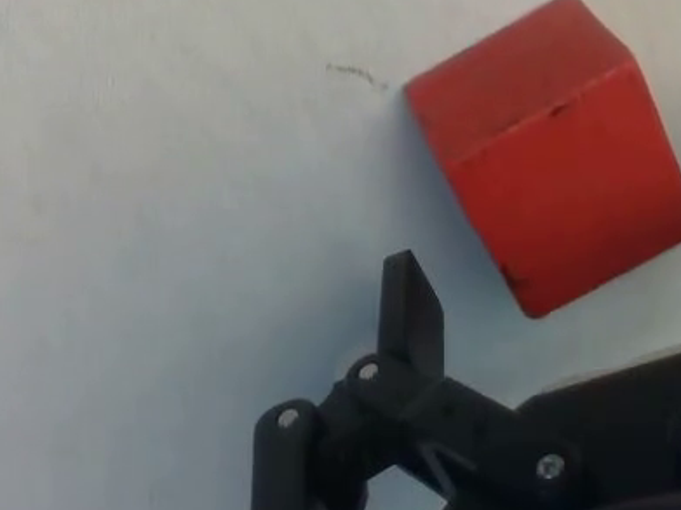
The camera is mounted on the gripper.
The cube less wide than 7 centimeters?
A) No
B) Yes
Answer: B
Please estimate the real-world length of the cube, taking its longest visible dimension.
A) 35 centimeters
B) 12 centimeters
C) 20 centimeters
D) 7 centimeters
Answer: D
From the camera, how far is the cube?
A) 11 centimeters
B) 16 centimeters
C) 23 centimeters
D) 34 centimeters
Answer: C
